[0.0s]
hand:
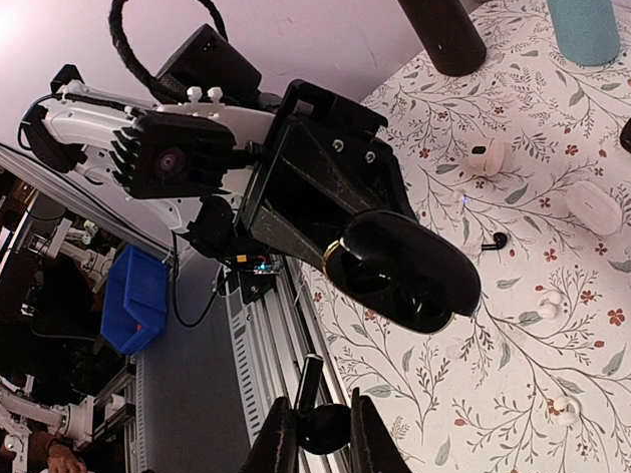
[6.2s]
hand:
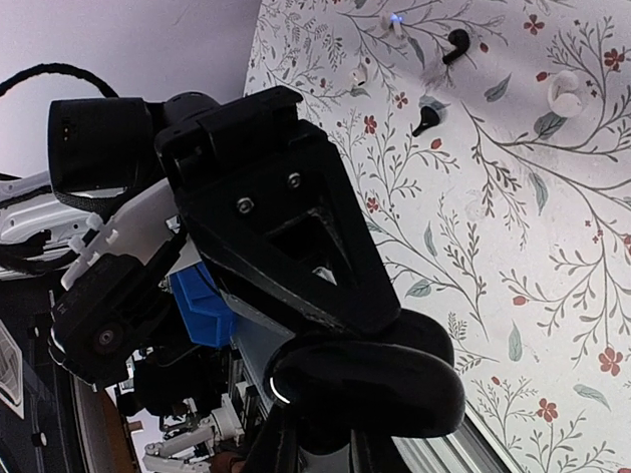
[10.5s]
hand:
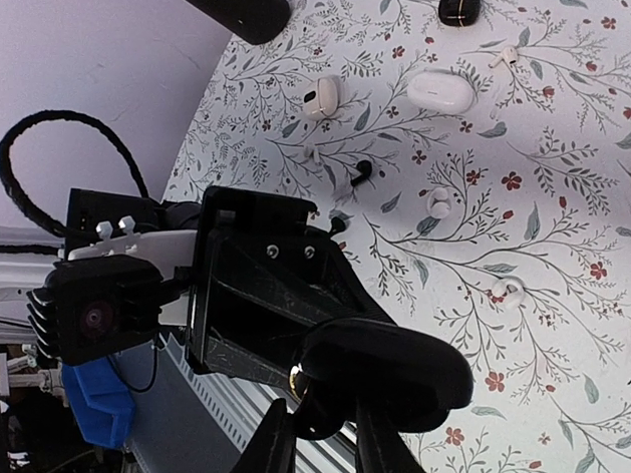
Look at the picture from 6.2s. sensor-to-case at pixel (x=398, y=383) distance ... 76 mm
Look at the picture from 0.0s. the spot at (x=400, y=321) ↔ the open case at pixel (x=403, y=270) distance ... 30 mm
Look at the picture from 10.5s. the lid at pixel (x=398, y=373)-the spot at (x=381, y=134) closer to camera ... the lid at pixel (x=398, y=373)
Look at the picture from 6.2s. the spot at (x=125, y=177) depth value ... 177 mm
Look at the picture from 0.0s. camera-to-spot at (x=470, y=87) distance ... 462 mm
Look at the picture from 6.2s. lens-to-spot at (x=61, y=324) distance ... 101 mm
